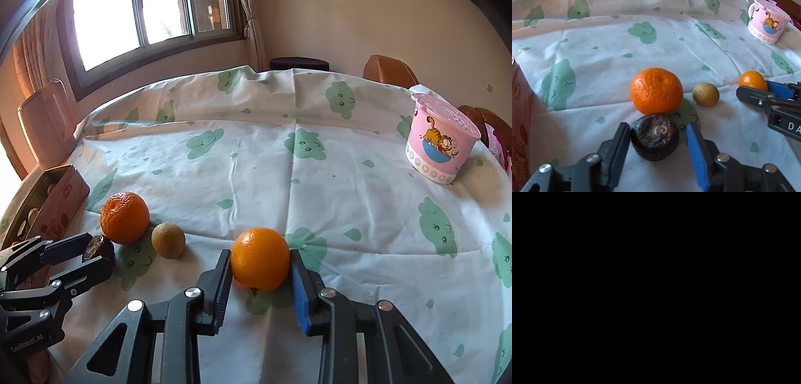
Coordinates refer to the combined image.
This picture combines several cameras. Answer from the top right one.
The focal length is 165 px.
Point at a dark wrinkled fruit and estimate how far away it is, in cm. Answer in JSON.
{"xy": [655, 138], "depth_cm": 11.1}
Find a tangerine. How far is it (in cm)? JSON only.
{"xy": [656, 90], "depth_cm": 13.0}
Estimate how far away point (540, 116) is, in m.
0.127
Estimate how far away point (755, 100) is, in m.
0.148
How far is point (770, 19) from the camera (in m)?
0.277
